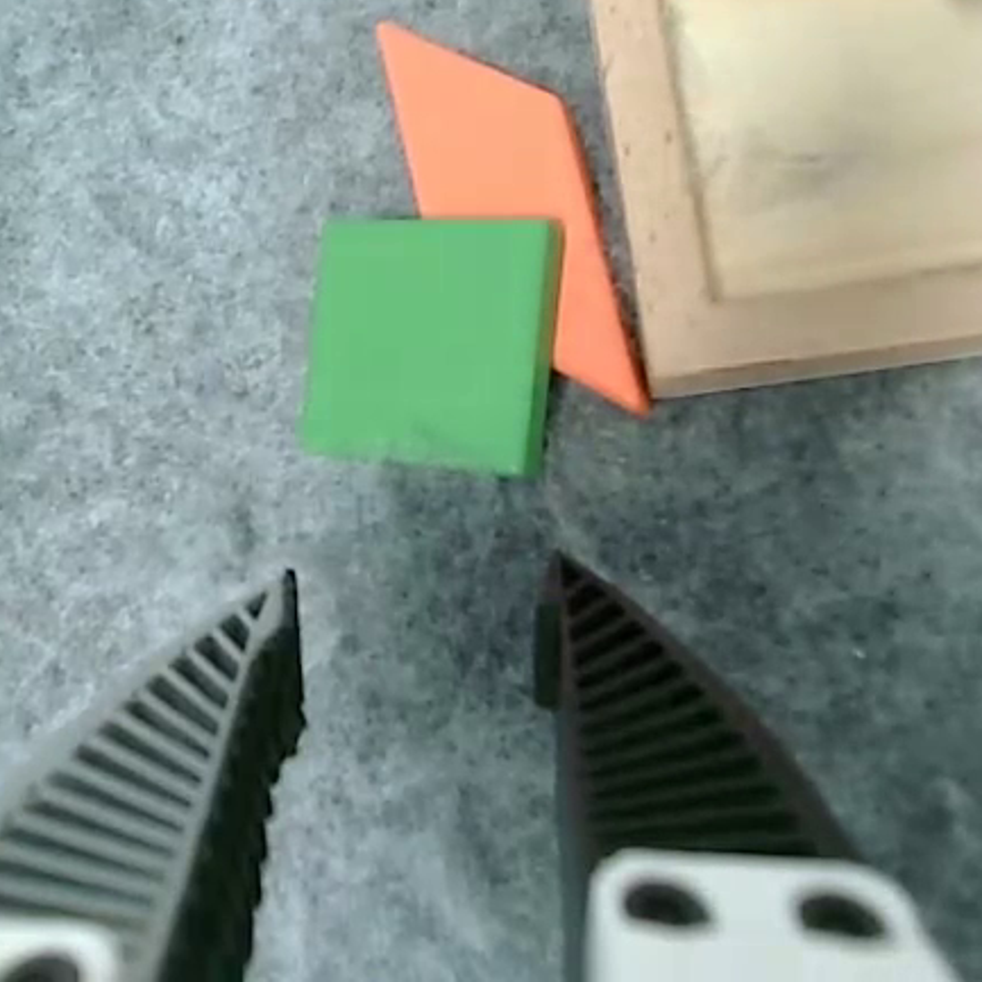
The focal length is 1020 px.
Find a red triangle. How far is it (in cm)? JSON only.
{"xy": [491, 148], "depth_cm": 15.4}
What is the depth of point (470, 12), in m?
0.17
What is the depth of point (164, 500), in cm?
15.9
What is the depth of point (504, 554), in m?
0.14
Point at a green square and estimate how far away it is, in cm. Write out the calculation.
Pixel: (436, 307)
Endpoints: (419, 460), (443, 221)
Apparent span = √((443 − 419)² + (460 − 221)²) = 240 px
Physical span ≈ 3.5 cm
Depth = focal length × physical span / apparent span = 1020 × 3.5 / 240 = 14.9 cm
